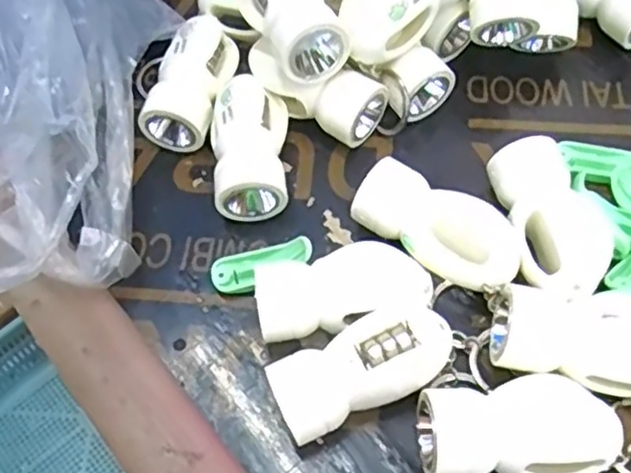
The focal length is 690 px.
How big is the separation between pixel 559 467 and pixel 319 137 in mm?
169

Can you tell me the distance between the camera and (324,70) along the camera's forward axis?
28.5 cm

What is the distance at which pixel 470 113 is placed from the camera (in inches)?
12.71

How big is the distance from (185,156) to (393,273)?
0.116m

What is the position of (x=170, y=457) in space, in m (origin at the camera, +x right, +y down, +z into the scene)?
(-0.051, 0.077, 0.238)

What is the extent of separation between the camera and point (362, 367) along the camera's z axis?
0.235 m

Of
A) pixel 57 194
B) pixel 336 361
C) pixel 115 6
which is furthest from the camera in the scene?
pixel 115 6

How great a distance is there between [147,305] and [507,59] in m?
0.206

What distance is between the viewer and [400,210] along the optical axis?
10.69 inches

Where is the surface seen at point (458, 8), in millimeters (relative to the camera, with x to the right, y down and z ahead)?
(64, -102, 309)

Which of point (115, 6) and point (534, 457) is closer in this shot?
point (534, 457)

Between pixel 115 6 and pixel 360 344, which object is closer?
pixel 360 344

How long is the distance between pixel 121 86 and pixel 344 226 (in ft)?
0.366

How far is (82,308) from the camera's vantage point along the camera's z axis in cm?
26.7

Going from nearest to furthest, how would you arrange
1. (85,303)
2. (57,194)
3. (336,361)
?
(57,194), (336,361), (85,303)

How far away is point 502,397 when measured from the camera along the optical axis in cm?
23.8

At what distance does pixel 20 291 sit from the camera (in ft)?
0.878

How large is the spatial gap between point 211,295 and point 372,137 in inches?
4.07

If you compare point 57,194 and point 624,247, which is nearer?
point 57,194

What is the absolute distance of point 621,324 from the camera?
0.249 m

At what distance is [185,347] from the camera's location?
27.0 cm

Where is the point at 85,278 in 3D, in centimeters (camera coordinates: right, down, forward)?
(-8.8, 1.6, 26.0)

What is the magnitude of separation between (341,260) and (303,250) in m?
0.018
